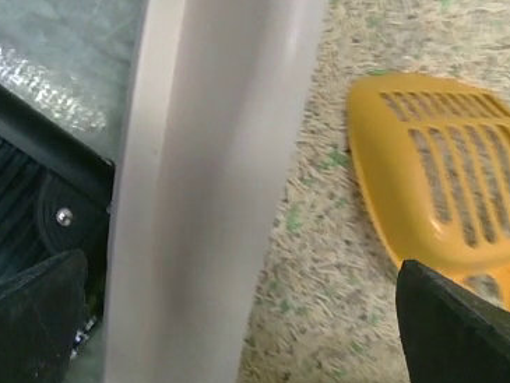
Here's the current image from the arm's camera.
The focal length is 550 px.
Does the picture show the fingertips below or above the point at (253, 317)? In the picture, the fingertips are above the point at (253, 317).
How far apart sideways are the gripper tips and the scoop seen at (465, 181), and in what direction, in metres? About 0.097 metres to the right.
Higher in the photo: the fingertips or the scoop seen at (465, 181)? In the photo, the scoop seen at (465, 181) appears higher than the fingertips.
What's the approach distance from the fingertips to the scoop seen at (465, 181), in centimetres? 8.4 centimetres more.
